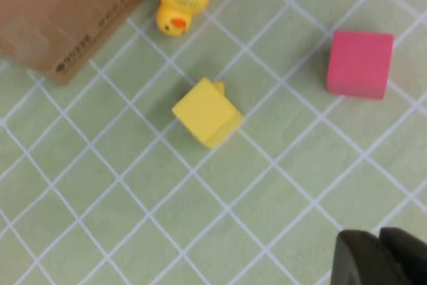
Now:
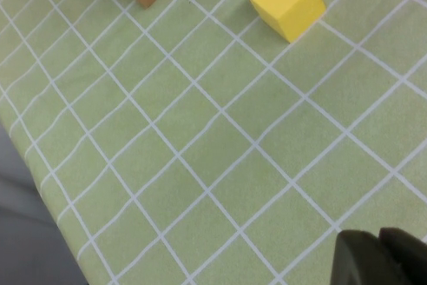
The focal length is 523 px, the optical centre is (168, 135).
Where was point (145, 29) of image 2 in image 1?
[63, 110]
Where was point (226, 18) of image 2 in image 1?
[148, 111]
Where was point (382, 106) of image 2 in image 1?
[297, 227]
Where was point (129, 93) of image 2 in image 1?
[52, 182]
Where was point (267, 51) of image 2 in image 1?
[191, 155]
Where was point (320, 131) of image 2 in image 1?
[243, 247]
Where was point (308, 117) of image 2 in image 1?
[231, 231]
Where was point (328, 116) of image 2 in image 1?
[249, 232]
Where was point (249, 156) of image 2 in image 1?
[178, 265]
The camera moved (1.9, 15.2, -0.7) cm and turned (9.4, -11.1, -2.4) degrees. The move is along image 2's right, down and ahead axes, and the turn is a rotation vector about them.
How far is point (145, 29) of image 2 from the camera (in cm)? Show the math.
Match in image 1: (63, 110)
Lens distortion: small
Corrected for the turn = (63, 110) rotated by (-9.4, 11.1, 2.4) degrees = (165, 194)
Shift in y = 194 - 29 = 165 px
Pixels from centre = 194 - 135 = 59 px
Depth = (focal length * move down - pixels from centre * move ahead) / shift = (523 * 15.2 - 59 * (-0.7)) / 165 = (7949.6 - (-41.3)) / 165 = 7990.9 / 165 = 48.4 cm
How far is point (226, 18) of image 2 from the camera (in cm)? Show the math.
Match in image 1: (148, 111)
Lens distortion: small
Corrected for the turn = (148, 111) rotated by (-9.4, 11.1, 2.4) degrees = (250, 199)
Shift in y = 199 - 18 = 181 px
Pixels from centre = 199 - 135 = 64 px
Depth = (focal length * move down - pixels from centre * move ahead) / shift = (523 * 15.2 - 64 * (-0.7)) / 181 = (7949.6 - (-44.8)) / 181 = 7994.4 / 181 = 44.2 cm
